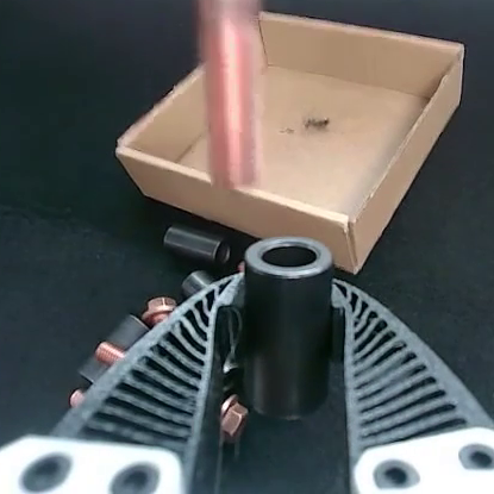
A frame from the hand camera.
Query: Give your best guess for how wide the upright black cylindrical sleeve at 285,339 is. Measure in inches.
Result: It's about 0.8 inches across.
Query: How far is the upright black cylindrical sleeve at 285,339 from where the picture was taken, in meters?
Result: Its depth is about 0.118 meters.
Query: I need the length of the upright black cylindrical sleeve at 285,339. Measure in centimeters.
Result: My estimate is 4.2 centimeters.
